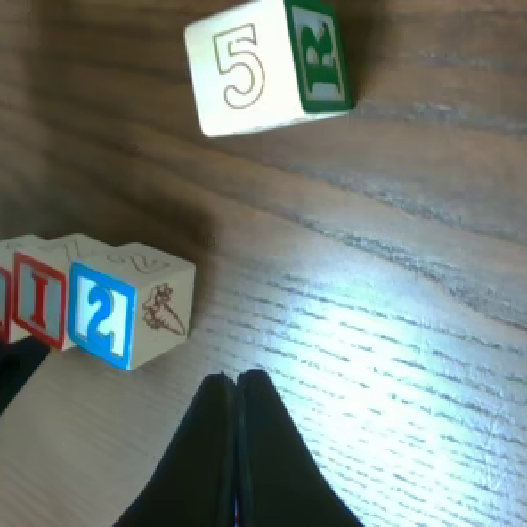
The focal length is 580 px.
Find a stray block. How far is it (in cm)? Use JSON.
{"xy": [132, 283], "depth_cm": 17.5}
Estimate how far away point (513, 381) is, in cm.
14.3
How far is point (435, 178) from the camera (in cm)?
14.6
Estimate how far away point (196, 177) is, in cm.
19.1
